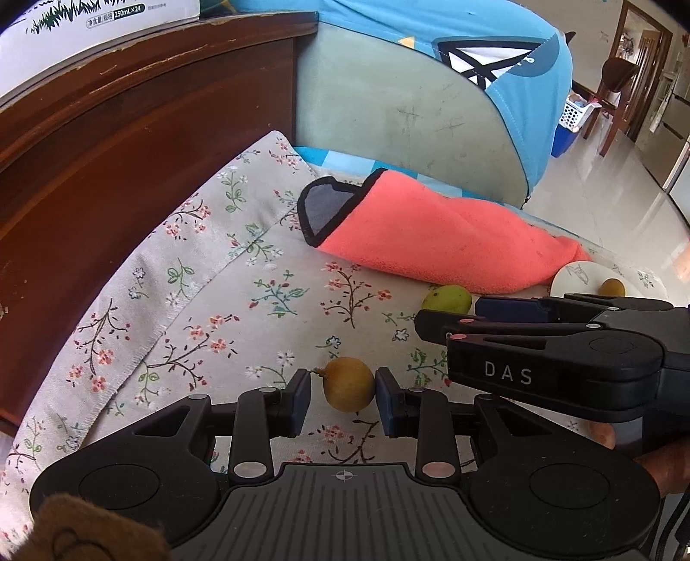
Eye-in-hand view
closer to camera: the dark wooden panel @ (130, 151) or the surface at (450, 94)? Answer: dark wooden panel @ (130, 151)
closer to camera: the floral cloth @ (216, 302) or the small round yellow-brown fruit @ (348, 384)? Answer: small round yellow-brown fruit
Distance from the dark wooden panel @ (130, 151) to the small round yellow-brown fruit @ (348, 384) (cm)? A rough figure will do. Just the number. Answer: 20
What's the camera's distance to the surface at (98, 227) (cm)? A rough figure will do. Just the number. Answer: 17
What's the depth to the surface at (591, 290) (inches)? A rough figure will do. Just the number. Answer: 10
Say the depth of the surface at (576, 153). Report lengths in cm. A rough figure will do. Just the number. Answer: 146
